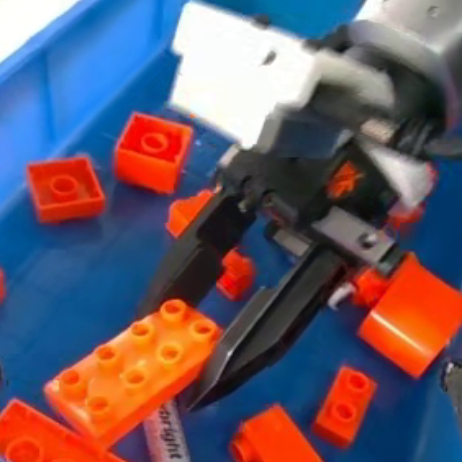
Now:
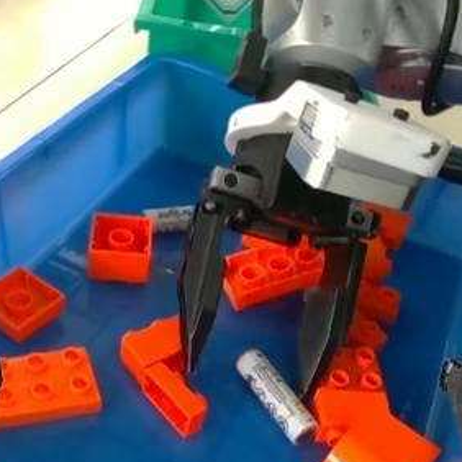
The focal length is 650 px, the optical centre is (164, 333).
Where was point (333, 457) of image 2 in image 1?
[374, 314]
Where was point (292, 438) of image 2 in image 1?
[331, 303]
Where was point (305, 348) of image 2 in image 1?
hidden
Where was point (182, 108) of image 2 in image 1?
out of view
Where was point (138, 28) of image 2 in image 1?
out of view
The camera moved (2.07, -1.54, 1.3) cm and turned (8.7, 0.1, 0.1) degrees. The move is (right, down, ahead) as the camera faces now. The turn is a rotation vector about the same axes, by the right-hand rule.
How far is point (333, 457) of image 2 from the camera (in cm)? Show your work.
Match in image 1: (374, 314)
Lens distortion: small
With the camera's turn undone = (374, 314) rotated by (-8.7, -0.1, -0.1) degrees = (374, 413)
Parallax in y = 413 − 457 = -44 px
Pixels from centre = 413 − 333 = 80 px
Depth = (focal length × move down − pixels from centre × move ahead) ÷ parallax = (650 × (-1.54) − 80 × 1.3) ÷ (-44) = (-1001 − 104) ÷ (-44) = -1105 ÷ (-44) = 25.1 cm
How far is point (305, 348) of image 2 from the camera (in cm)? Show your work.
Match in image 1: hidden, so can't triangulate
Estimated depth ≈ 29.0 cm
